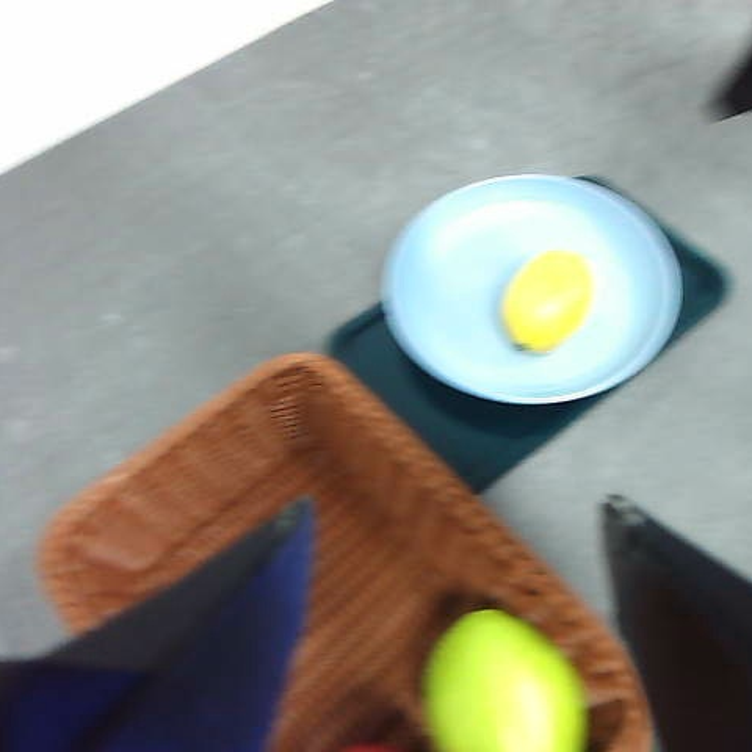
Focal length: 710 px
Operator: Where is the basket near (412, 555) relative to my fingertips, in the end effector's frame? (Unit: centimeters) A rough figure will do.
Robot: left: 3, then down: 17, then forward: 25
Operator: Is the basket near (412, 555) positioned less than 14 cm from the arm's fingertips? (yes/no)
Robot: No.
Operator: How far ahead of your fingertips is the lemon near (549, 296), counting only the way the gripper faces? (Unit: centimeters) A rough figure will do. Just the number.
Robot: 35
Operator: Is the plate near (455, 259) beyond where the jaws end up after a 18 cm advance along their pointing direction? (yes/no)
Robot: Yes.
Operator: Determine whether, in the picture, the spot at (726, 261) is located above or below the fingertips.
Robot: Above.
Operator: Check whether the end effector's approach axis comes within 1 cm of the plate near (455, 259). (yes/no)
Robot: No.
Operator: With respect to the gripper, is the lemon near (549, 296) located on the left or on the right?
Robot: right
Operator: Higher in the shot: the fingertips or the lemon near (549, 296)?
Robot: The lemon near (549, 296).
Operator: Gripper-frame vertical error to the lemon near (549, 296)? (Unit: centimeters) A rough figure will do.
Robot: down: 4
